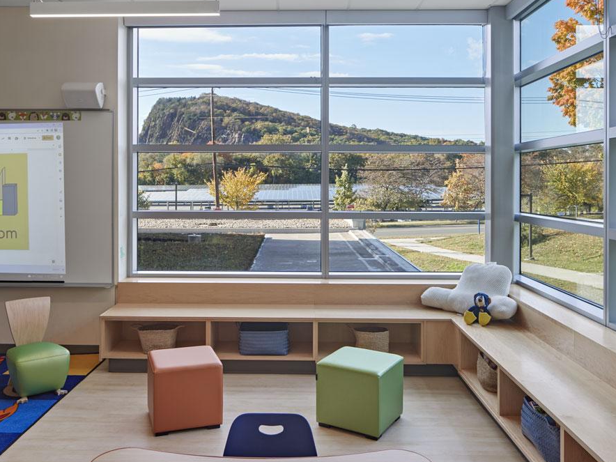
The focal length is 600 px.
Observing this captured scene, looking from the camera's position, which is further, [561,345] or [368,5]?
[368,5]

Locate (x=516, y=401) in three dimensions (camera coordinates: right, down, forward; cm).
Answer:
(125, 102, 372)

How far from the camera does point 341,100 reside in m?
5.45

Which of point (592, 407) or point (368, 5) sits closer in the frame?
point (592, 407)

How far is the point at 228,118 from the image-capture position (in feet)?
17.9

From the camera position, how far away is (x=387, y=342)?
4893 millimetres

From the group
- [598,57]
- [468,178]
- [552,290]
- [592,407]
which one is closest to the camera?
[592,407]

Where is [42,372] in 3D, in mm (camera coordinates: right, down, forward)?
(-1844, 982, 4098)

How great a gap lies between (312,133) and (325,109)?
25 cm

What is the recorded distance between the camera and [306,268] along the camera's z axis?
5.55 meters

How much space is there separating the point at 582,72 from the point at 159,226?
3618mm

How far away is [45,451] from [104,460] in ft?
5.70

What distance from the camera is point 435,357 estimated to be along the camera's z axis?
4.78 metres

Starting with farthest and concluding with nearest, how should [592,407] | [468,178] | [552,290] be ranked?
1. [468,178]
2. [552,290]
3. [592,407]

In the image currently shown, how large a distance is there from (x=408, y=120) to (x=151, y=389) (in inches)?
128

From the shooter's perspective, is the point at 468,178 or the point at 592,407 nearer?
the point at 592,407

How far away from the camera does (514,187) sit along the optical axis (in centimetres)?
531

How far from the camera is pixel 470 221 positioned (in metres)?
5.50

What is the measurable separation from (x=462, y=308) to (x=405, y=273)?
0.78 metres

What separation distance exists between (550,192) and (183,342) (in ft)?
10.6

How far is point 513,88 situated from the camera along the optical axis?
524cm

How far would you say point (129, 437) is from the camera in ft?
11.7

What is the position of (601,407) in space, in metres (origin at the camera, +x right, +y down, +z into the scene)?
(1.42, 0.86, 3.03)
